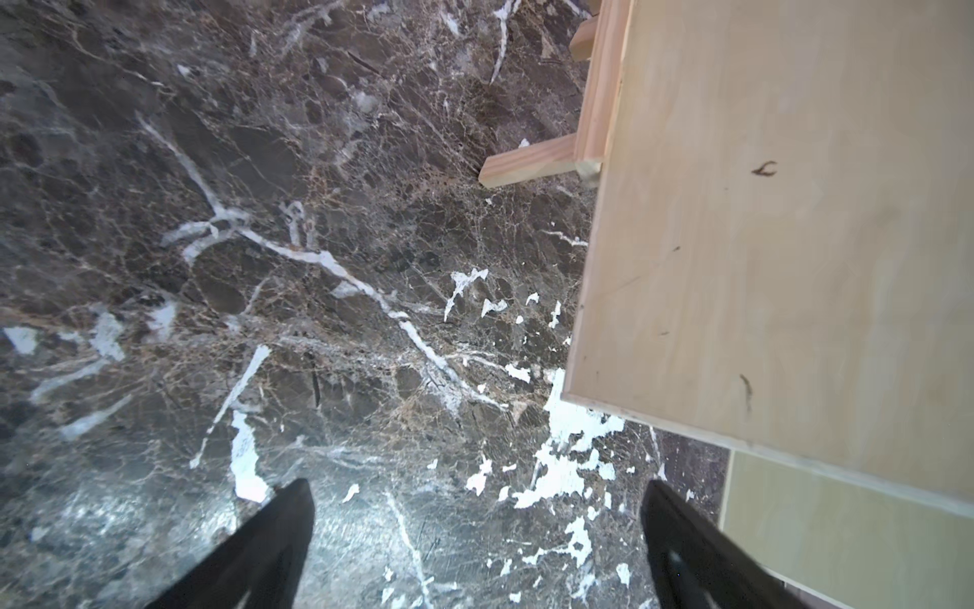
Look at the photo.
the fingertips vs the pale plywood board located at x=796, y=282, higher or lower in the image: Lower.
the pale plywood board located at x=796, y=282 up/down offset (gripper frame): 4 centimetres up.
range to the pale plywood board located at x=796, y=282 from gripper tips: 12 centimetres.
